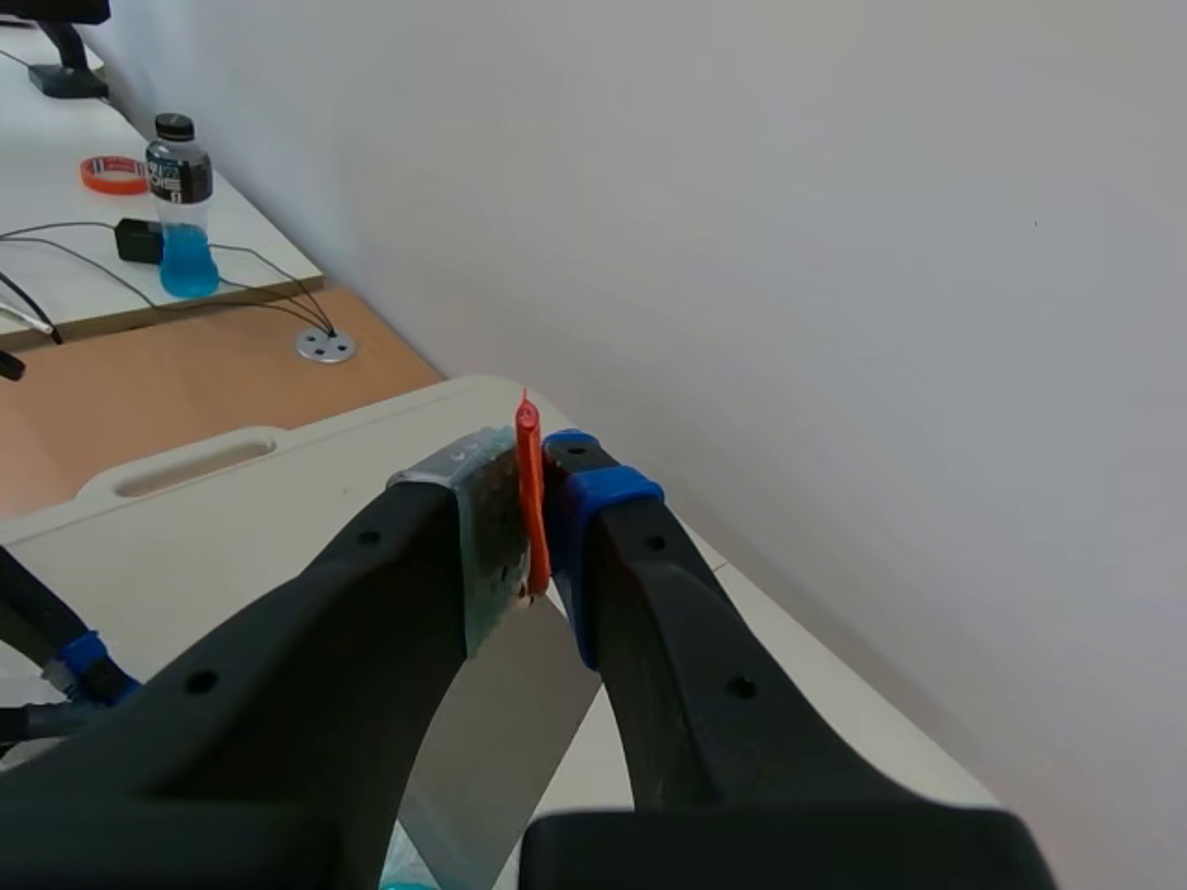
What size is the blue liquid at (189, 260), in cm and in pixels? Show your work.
True size ≈ 8.9 cm
Opposite edges: (189, 227), (189, 297)
Size in pixels = 297 - 227 = 70 px
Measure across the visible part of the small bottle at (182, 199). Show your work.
True size ≈ 22.2 cm
Opposite edges: (173, 114), (194, 297)
Size in pixels = √((194 - 173)² + (297 - 114)²) = 184 px
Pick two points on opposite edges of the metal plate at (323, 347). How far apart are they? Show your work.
True size ≈ 7.4 cm
Opposite edges: (295, 345), (355, 345)
Size in pixels = 355 - 295 = 60 px
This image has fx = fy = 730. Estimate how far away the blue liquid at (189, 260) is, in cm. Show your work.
Depth = focal length · true size / size in pixels = 730 · 8.9 / 70 = 92.8 cm
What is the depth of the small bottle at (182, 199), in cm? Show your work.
Depth = focal length · true size / size in pixels = 730 · 22.2 / 184 = 88.1 cm
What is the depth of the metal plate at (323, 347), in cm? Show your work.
Depth = focal length · true size / size in pixels = 730 · 7.4 / 60 = 90.0 cm
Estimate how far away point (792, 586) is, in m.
0.704
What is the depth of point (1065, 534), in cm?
52.1
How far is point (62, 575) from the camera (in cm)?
40.5
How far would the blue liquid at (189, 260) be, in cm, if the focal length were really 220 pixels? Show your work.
Depth = focal length · true size / size in pixels = 220 · 8.9 / 70 = 28.0 cm
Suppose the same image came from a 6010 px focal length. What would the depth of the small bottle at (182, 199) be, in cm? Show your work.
Depth = focal length · true size / size in pixels = 6010 · 22.2 / 184 = 725.1 cm
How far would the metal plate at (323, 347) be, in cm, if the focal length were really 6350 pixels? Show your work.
Depth = focal length · true size / size in pixels = 6350 · 7.4 / 60 = 783.2 cm
